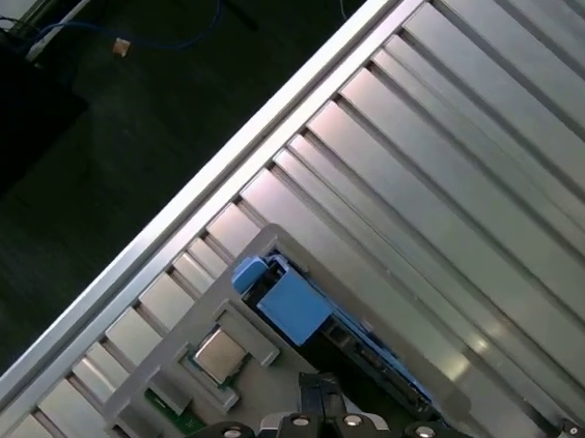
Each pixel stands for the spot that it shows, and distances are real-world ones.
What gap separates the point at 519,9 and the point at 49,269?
121.5 centimetres

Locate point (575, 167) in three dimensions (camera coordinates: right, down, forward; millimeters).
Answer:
(234, -43, 336)

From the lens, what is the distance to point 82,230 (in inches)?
44.66

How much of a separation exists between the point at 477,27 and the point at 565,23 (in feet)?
0.24

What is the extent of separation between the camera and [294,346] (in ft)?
0.58

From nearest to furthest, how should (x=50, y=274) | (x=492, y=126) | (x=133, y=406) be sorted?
(x=133, y=406)
(x=492, y=126)
(x=50, y=274)

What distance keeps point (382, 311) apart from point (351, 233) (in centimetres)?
6.7

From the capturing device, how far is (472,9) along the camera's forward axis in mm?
346

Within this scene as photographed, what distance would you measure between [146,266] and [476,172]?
0.28 metres

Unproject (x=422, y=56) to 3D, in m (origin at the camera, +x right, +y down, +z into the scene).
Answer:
(0.110, -0.138, 0.346)

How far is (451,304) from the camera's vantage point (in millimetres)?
332

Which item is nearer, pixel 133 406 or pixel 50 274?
pixel 133 406

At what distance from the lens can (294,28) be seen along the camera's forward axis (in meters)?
1.16

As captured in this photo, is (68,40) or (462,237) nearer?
(462,237)

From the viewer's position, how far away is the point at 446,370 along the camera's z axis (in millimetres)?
327

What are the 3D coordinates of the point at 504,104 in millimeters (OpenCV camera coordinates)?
(177, -96, 340)

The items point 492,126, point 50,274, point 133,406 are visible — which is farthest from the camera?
point 50,274

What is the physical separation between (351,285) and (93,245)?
997 millimetres

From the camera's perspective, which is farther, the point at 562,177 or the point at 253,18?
the point at 253,18

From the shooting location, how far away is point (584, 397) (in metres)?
0.33

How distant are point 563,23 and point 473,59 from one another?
3.29 inches

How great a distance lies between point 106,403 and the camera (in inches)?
12.64

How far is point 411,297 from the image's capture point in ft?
1.09
